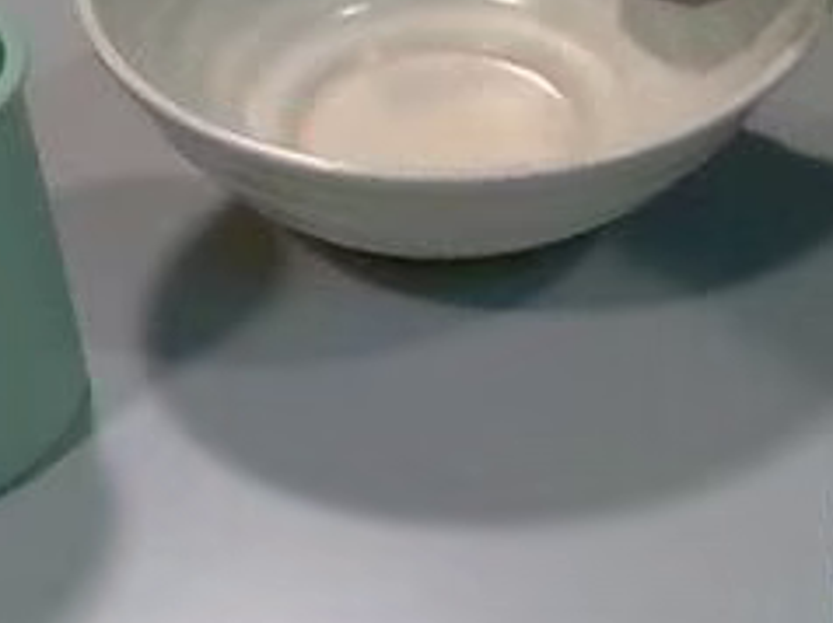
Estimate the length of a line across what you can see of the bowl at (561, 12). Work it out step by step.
True span ≈ 15.4 cm
Opposite edges: (82, 12), (827, 12)
Span in the image = 827 - 82 = 745 px
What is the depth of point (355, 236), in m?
0.309
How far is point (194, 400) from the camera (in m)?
0.313
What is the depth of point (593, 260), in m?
0.336
